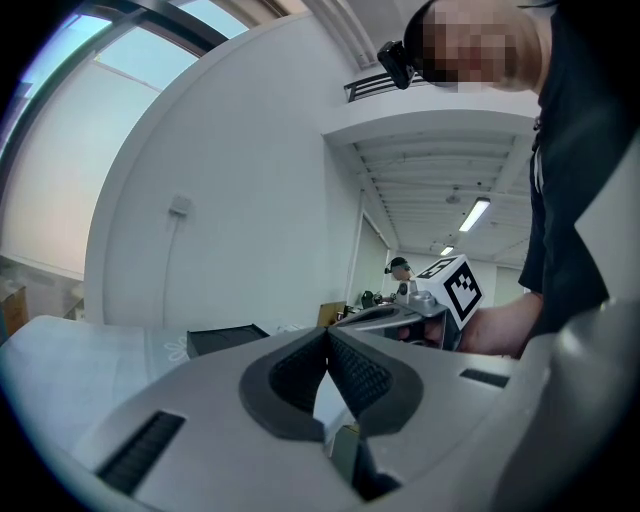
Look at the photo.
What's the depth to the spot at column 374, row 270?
About 3.525 metres.
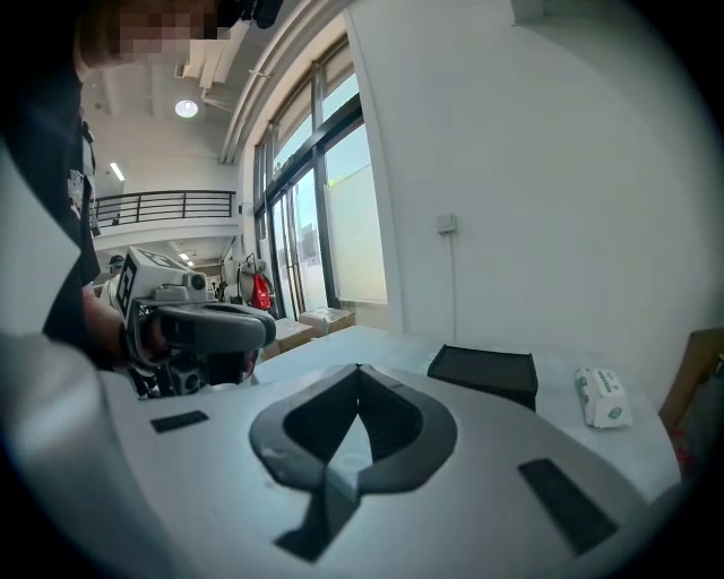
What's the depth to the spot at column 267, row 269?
About 2.817 metres.
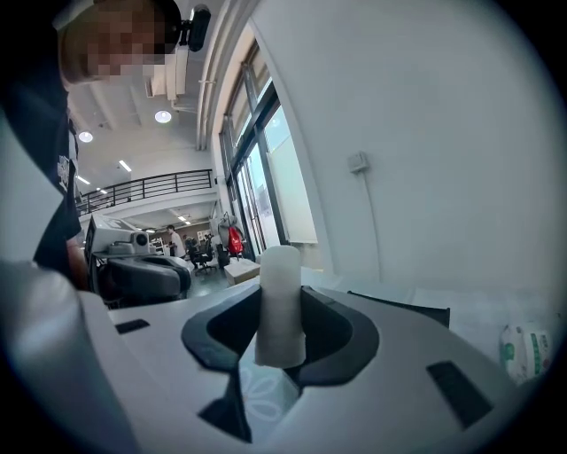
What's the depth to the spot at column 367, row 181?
About 0.547 metres.
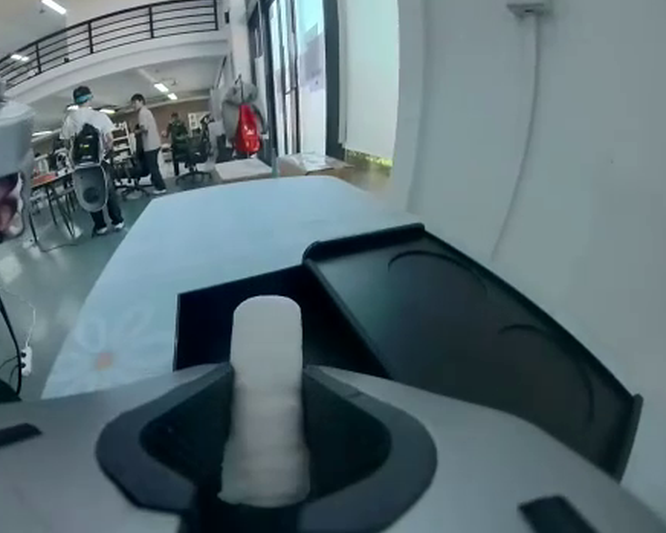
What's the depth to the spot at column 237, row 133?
About 2.335 metres.
